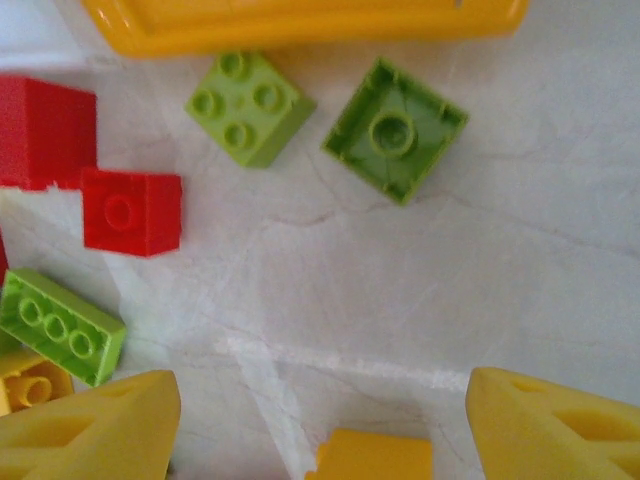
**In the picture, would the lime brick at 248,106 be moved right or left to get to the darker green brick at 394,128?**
right

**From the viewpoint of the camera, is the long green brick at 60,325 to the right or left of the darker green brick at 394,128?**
left

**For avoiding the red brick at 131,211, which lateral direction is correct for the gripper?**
right

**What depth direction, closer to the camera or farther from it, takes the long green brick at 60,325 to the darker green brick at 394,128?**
closer

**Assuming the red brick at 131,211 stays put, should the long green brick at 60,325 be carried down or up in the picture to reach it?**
up

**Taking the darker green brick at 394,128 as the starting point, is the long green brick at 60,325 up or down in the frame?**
down

